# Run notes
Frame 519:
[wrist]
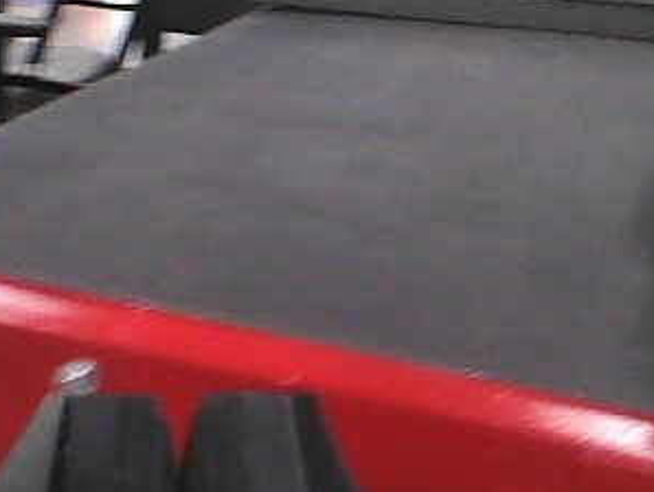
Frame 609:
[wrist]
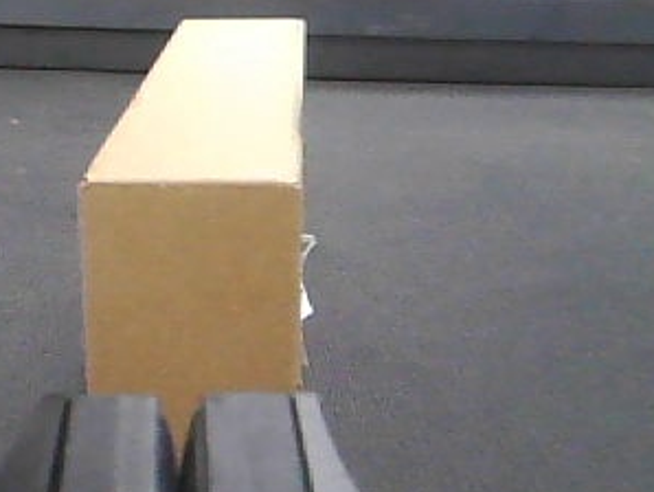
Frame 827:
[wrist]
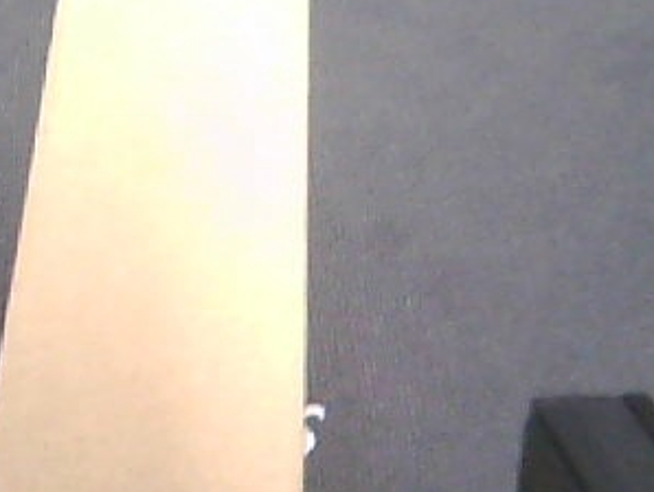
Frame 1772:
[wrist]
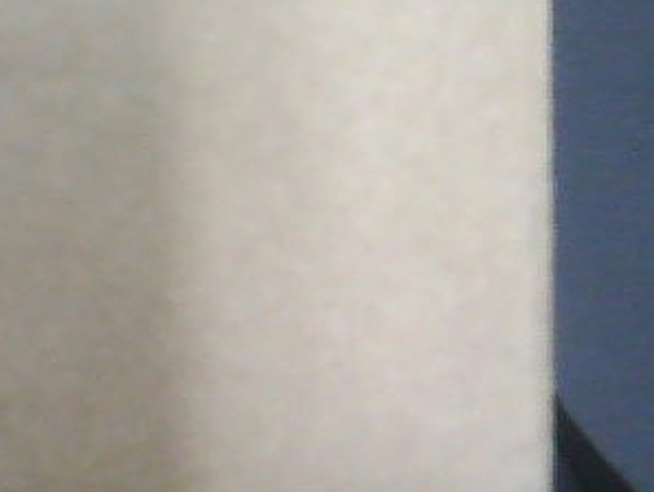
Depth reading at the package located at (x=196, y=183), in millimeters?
82 millimeters

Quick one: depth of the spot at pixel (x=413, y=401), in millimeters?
84 millimeters

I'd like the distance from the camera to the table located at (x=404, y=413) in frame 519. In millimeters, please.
459 millimeters

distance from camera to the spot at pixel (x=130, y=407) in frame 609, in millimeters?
110 millimeters

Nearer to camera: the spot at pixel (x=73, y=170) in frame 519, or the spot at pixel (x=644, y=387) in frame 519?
the spot at pixel (x=644, y=387) in frame 519

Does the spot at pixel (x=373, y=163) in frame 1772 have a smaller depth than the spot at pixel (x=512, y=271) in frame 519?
yes

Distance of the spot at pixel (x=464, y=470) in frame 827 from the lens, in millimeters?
353 millimeters

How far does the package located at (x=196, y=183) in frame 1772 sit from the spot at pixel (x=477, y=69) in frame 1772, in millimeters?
23 millimeters

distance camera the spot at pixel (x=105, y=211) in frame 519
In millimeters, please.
658 millimeters

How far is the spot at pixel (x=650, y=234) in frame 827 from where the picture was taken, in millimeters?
395 millimeters

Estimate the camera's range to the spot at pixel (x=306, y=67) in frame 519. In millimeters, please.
1091 millimeters

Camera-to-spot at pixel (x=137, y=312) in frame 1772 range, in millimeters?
80 millimeters

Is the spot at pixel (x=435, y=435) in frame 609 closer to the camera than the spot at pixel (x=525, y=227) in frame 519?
yes

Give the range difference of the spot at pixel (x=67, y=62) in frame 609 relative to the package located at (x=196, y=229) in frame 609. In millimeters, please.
699 millimeters

